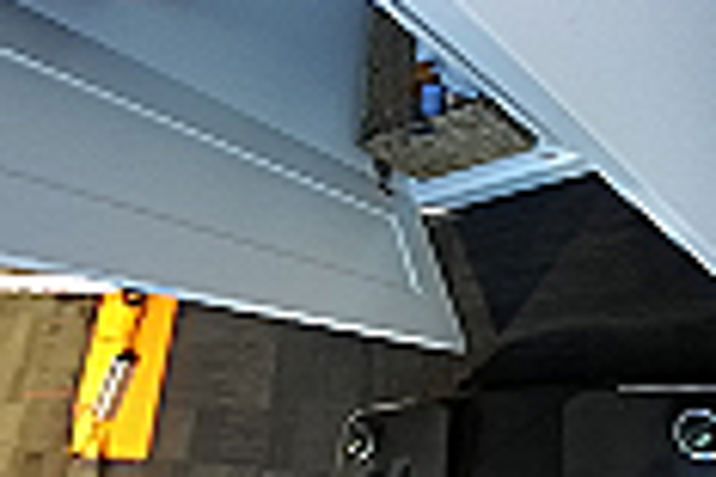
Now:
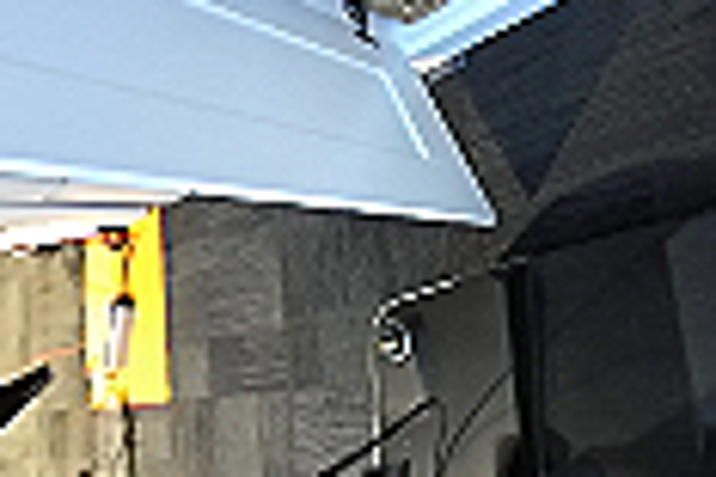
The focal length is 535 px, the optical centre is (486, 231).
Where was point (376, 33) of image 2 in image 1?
[395, 186]
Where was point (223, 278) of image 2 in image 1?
[224, 352]
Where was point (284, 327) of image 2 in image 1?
[269, 408]
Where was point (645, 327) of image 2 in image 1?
[545, 466]
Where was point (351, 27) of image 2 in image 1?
[375, 180]
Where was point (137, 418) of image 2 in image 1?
[111, 472]
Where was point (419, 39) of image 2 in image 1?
[427, 194]
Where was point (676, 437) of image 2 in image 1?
out of view
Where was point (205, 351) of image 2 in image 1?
[191, 418]
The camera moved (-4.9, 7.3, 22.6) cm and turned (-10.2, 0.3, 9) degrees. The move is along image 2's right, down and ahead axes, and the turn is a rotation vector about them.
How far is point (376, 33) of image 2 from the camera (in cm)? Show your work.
Match in image 1: (395, 186)
Lens distortion: small
With the camera's turn undone = (395, 186) rotated by (10.2, -0.3, -9) degrees = (376, 104)
Parallax in y = 104 - 33 = 71 px
Pixels from centre = 104 - 231 = -127 px
Depth = (focal length * move down - pixels from centre * move ahead) / parallax = (535 * 7.3 - (-127) * 22.6) / 71 = (3905.5 - (-2870.2)) / 71 = 6775.7 / 71 = 95.4 cm
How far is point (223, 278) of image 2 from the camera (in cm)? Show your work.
Match in image 1: (224, 352)
Lens distortion: small
With the camera's turn undone = (224, 352) rotated by (10.2, -0.3, -9) degrees = (243, 294)
Parallax in x = 243 - 223 = 20 px
Pixels from centre = 243 - 486 = -243 px
Depth = (focal length * move right - pixels from centre * move ahead) / parallax = (535 * (-4.9) - (-243) * 22.6) / 20 = (-2621.5 - (-5491.8)) / 20 = 2870.3 / 20 = 143.5 cm
